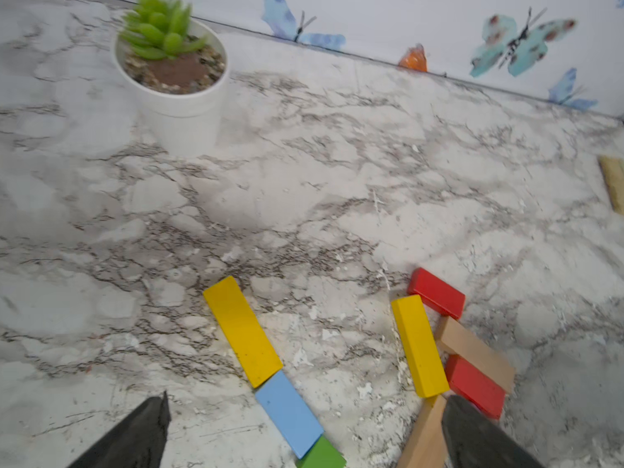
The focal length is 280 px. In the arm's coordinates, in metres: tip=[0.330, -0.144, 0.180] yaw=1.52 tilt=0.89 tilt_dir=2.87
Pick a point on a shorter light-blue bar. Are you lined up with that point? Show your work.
Shorter light-blue bar: pixel (289, 414)
Spot straight below the gripper: (251, 387)
Error right in the image ~ 0.032 m
Error up in the image ~ -0.019 m
Image right, in the arm's axes = (cos(yaw), sin(yaw)) = (cos(1.52), sin(1.52)) = (0.051, 0.999)
Image up, in the arm's axes = (-sin(yaw), cos(yaw)) = (-0.999, 0.051)
Move = error right * image right + error up * image up = 0.032 * (0.051, 0.999) + (-0.019) * (-0.999, 0.051) = (0.021, 0.031) m
Target = tip + move = (0.330, -0.144) + (0.021, 0.031) = (0.351, -0.113) m
Distance to move = sqrt(0.021**2 + 0.031**2) = 0.037 m
Lined up (within 0.02 m)? 0.037 >= 0.02, so no
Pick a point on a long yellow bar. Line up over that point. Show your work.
Long yellow bar: pixel (242, 328)
Spot straight below the gripper: (251, 387)
Error right in the image ~ -0.011 m
Error up in the image ~ 0.044 m
Image right, in the arm's axes = (cos(yaw), sin(yaw)) = (cos(1.52), sin(1.52)) = (0.051, 0.999)
Image up, in the arm's axes = (-sin(yaw), cos(yaw)) = (-0.999, 0.051)
Move = error right * image right + error up * image up = -0.011 * (0.051, 0.999) + 0.044 * (-0.999, 0.051) = (-0.045, -0.009) m
Target = tip + move = (0.330, -0.144) + (-0.045, -0.009) = (0.285, -0.153) m
Distance to move = sqrt((-0.045)**2 + (-0.009)**2) = 0.046 m
Lined up to begin with (within 0.02 m)? 0.046 >= 0.02, so no
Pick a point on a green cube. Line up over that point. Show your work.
Green cube: pixel (322, 463)
Spot straight below the gripper: (251, 387)
Error right in the image ~ 0.060 m
Error up in the image ~ -0.053 m
Image right, in the arm's axes = (cos(yaw), sin(yaw)) = (cos(1.52), sin(1.52)) = (0.051, 0.999)
Image up, in the arm's axes = (-sin(yaw), cos(yaw)) = (-0.999, 0.051)
Move = error right * image right + error up * image up = 0.060 * (0.051, 0.999) + (-0.053) * (-0.999, 0.051) = (0.056, 0.057) m
Target = tip + move = (0.330, -0.144) + (0.056, 0.057) = (0.386, -0.087) m
Distance to move = sqrt(0.056**2 + 0.057**2) = 0.080 m
Lined up to begin with (within 0.02 m)? 0.080 >= 0.02, so no
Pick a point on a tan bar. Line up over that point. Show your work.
Tan bar: pixel (474, 354)
Spot straight below the gripper: (251, 387)
Error right in the image ~ 0.229 m
Error up in the image ~ 0.027 m
Image right, in the arm's axes = (cos(yaw), sin(yaw)) = (cos(1.52), sin(1.52)) = (0.051, 0.999)
Image up, in the arm's axes = (-sin(yaw), cos(yaw)) = (-0.999, 0.051)
Move = error right * image right + error up * image up = 0.229 * (0.051, 0.999) + 0.027 * (-0.999, 0.051) = (-0.015, 0.230) m
Target = tip + move = (0.330, -0.144) + (-0.015, 0.230) = (0.315, 0.086) m
Distance to move = sqrt((-0.015)**2 + 0.230**2) = 0.230 m
Lined up to begin with (within 0.02 m)? 0.230 >= 0.02, so no
